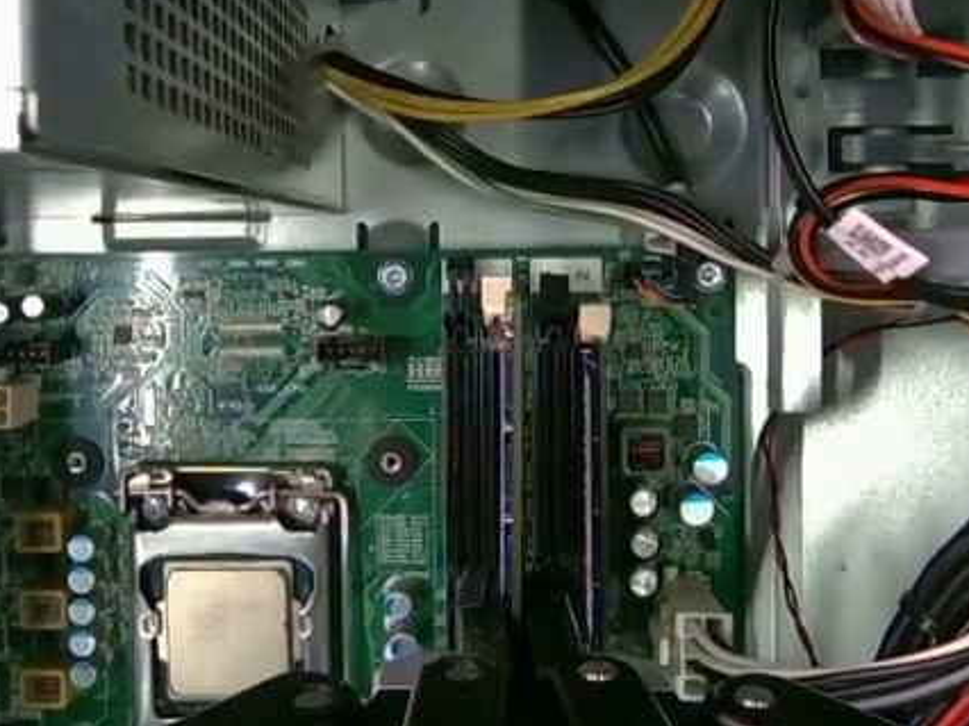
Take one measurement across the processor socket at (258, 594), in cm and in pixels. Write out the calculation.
True span ≈ 5.0 cm
Edges: (134, 599), (350, 591)
Span in pixels = sqrt((350 - 134)^2 + (599 - 591)^2) = 216 px
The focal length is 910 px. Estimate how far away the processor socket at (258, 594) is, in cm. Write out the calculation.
Depth = focal length * true span / span in pixels = 910 * 5.0 / 216 = 21.1 cm
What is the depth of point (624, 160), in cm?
21.7
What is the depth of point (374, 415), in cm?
21.1
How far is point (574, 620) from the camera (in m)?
0.13
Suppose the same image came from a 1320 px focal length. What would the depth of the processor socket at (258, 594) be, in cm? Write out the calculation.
Depth = focal length * true span / span in pixels = 1320 * 5.0 / 216 = 30.6 cm
